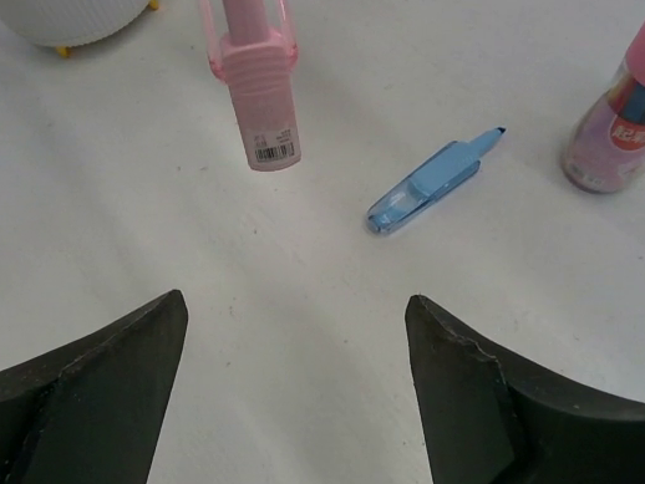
Verify: the blue pen @ x=433, y=183 has smaller depth from the camera than the pink highlighter @ x=243, y=59. Write 1 for yes and 0 for no.
Answer:
0
Depth of pixel x=433, y=138 from the viewer?
Answer:
around 0.348 m
Who is nearer to the camera, pixel x=604, y=1 or pixel x=533, y=270?
Answer:
pixel x=533, y=270
distance the pink highlighter @ x=243, y=59 and pixel x=533, y=270
Answer:
around 0.231 m
How far off is pixel x=453, y=243 from whoever took this picture?
Answer:
around 0.312 m
What distance is pixel x=433, y=19 from the camera at?
Answer:
around 0.397 m
dist the blue pen @ x=433, y=183 to pixel x=433, y=138?
Answer:
around 0.048 m
In this picture, how far from the camera is pixel x=343, y=248?
Answer:
around 0.318 m
